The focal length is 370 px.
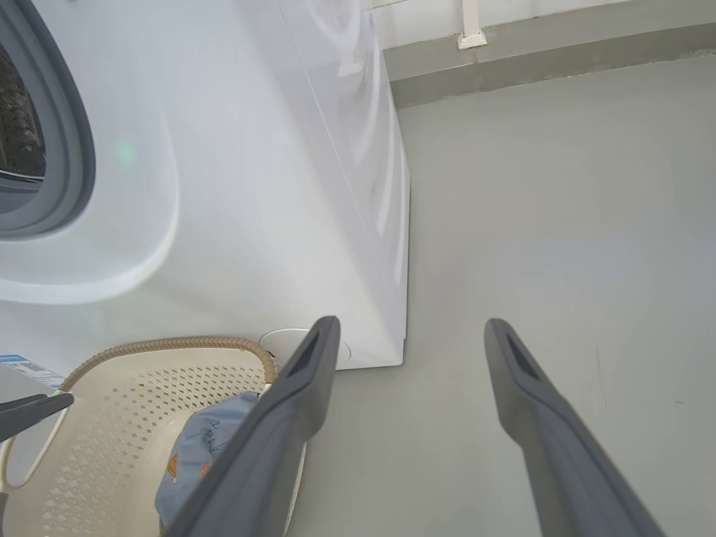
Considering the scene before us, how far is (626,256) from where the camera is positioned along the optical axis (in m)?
0.456

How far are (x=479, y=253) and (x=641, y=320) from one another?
0.227 m

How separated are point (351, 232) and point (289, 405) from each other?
247 mm

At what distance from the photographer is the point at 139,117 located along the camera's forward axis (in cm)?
24.7

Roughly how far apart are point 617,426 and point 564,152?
0.481 m

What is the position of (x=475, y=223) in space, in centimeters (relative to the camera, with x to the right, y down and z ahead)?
(19.4, -7.4, 58.4)

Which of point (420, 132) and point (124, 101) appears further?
point (420, 132)

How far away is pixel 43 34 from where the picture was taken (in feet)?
0.712

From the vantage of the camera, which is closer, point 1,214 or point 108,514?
point 1,214

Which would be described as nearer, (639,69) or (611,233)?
(611,233)

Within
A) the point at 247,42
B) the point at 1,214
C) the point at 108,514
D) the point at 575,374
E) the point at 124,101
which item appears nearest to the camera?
the point at 247,42

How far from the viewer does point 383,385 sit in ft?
1.515

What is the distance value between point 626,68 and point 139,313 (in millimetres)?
1007

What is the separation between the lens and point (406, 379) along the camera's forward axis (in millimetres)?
456

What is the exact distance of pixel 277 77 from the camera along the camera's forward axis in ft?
0.691

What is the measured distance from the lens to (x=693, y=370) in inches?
13.55

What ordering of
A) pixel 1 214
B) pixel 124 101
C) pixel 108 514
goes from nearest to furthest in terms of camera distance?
pixel 124 101 → pixel 1 214 → pixel 108 514

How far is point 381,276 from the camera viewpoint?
1.271 feet

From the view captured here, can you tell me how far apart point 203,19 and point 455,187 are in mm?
534

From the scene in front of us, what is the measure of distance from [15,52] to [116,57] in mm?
64

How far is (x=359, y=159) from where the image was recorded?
0.350 metres

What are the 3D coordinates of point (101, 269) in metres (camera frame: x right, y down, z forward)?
(-0.251, 0.001, 0.381)

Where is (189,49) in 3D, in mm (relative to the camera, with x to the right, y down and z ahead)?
(-87, -114, 196)
